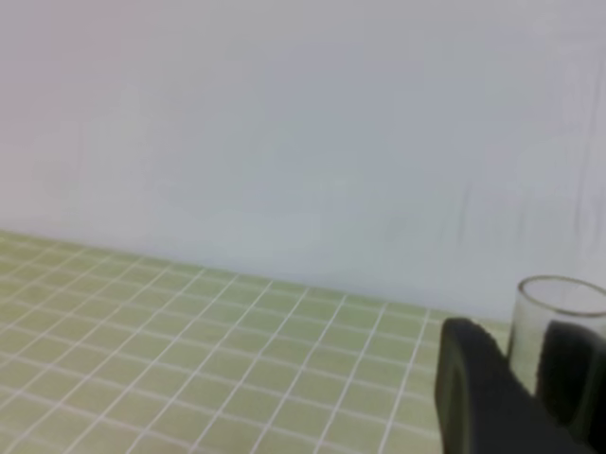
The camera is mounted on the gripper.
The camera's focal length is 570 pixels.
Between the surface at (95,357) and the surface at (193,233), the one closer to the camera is the surface at (95,357).
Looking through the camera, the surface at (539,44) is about 48.8 centimeters away.
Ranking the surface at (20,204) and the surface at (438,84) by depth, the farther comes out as the surface at (20,204).
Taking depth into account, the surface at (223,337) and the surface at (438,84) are 32.5 centimeters apart.
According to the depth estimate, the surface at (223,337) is 59.7 centimeters from the camera.
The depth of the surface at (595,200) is 52.4 centimeters.
